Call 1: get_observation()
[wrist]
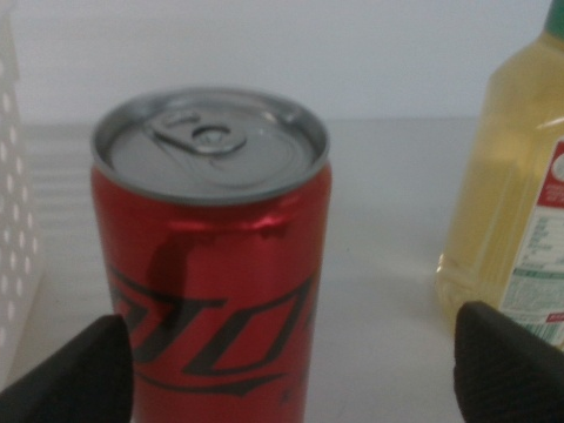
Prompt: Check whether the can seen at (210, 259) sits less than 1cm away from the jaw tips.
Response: no

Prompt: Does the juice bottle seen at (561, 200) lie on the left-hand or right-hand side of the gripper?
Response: right

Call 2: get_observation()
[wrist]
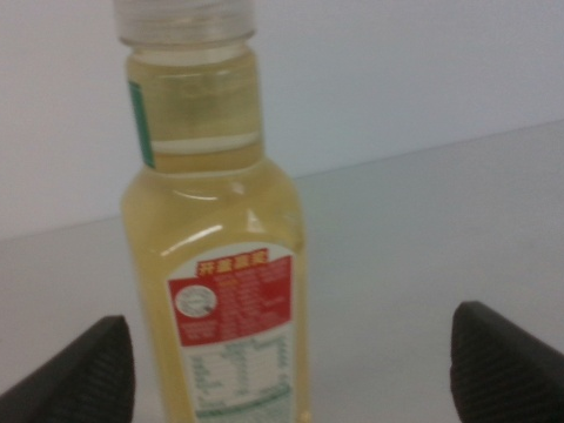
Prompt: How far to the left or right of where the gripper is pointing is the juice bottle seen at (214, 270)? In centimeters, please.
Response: 2.5cm left

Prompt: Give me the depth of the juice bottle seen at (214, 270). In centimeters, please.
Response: 16.9cm

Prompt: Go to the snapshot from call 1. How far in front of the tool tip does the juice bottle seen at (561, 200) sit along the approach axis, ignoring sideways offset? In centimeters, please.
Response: 8.8cm

